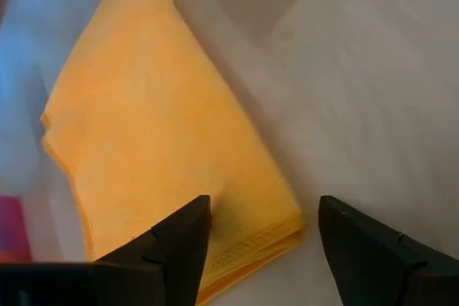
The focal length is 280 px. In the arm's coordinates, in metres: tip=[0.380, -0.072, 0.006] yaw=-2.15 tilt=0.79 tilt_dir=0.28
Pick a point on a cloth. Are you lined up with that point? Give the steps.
Cloth: pixel (154, 143)
Going straight down, the gripper lands at: (278, 208)
Error right in the image ≈ -0.074 m
Error up in the image ≈ 0.034 m
Image right, in the arm's axes = (cos(yaw), sin(yaw)) = (cos(-2.15), sin(-2.15)) = (-0.547, -0.837)
Image up, in the arm's axes = (-sin(yaw), cos(yaw)) = (0.837, -0.547)
Move = error right × image right + error up × image up = -0.074 × (-0.547, -0.837) + 0.034 × (0.837, -0.547) = (0.069, 0.043) m
New position = tip + move = (0.380, -0.072) + (0.069, 0.043) = (0.449, -0.029) m
Distance to move = √(0.069² + 0.043²) = 0.081 m
Lined up (within 0.02 m)? 0.081 ≥ 0.02, so no
